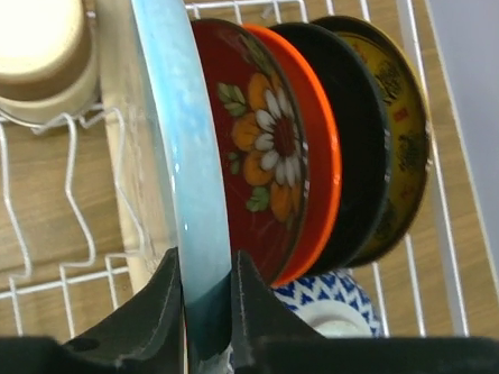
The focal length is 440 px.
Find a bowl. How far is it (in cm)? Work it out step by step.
Pixel: (256, 113)
Edges: (239, 26), (282, 272)
Span in pixels = sqrt((282 - 239)^2 + (272 - 26)^2) = 250 px
Physical span: about 11.5 cm
Distance = focal length * physical span / span in pixels = 440 * 11.5 / 250 = 20.2 cm
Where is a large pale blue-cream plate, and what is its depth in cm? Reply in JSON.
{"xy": [184, 158], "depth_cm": 11.1}
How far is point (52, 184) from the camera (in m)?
0.305
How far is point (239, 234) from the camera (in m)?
0.196
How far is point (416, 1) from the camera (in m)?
0.377
